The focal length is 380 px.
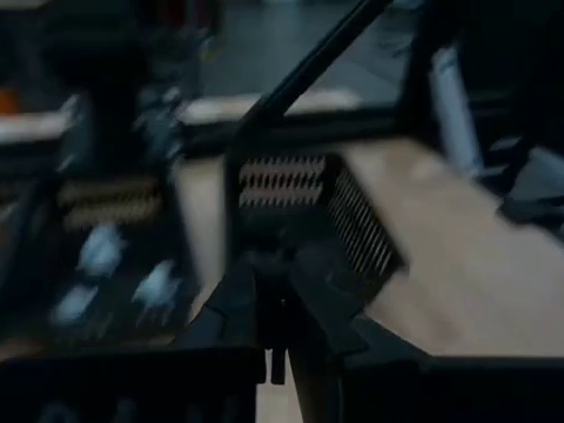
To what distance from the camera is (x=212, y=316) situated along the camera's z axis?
70 millimetres

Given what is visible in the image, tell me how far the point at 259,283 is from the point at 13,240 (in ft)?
0.68

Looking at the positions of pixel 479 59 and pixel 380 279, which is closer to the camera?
pixel 380 279

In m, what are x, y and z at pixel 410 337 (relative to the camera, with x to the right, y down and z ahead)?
(0.084, 0.083, 0.255)

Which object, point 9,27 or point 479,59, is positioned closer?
point 479,59

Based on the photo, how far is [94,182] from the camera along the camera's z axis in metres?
0.30

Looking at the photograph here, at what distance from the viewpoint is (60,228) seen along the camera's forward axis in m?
0.29

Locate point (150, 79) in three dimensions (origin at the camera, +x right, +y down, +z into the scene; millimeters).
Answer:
(-132, -133, 373)

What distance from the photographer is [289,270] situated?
10.0 cm

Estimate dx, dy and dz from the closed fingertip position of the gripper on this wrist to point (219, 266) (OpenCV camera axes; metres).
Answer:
(-0.051, 0.023, 0.186)

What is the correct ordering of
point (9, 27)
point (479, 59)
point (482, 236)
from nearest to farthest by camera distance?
point (482, 236) → point (479, 59) → point (9, 27)

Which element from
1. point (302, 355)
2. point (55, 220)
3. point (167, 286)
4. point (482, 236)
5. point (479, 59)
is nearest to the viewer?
point (302, 355)

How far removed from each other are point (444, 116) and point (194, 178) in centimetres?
29.6

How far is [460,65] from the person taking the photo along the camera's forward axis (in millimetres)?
452

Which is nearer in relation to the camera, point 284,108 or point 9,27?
point 284,108

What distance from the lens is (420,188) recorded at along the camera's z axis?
41.1 cm

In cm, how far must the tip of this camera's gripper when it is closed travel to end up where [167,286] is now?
15.2

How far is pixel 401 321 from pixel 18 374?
0.26 metres

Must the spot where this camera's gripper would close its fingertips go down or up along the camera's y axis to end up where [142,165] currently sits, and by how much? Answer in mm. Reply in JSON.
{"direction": "up", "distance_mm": 59}

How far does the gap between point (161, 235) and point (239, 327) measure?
0.855 ft

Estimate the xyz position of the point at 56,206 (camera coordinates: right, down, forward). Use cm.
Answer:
(-18.1, -0.4, 29.2)

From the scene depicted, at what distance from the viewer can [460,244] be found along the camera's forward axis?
33.8cm

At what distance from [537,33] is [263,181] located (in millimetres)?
460

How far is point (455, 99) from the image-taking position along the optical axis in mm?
448

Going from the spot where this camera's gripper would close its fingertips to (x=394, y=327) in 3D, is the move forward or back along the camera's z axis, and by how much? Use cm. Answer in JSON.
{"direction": "forward", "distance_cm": 15.2}

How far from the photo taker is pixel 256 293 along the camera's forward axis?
0.275 ft

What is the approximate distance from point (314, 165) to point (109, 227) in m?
0.19
